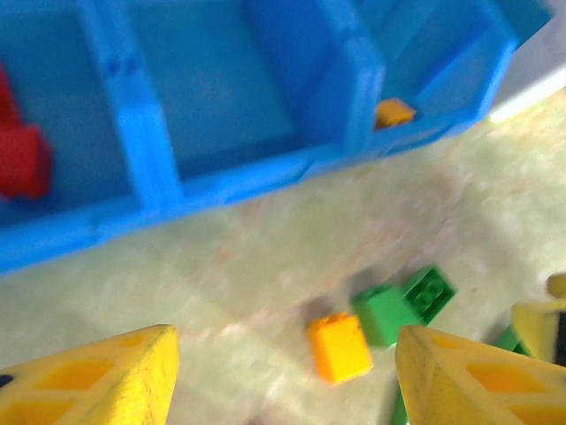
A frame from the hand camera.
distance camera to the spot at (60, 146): 10.7 inches
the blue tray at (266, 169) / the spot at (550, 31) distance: 11.5 inches
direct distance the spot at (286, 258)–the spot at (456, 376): 9.1 inches
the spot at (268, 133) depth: 12.8 inches
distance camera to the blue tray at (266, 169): 10.0 inches
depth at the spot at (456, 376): 2.5 inches
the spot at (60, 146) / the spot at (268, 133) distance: 6.8 inches
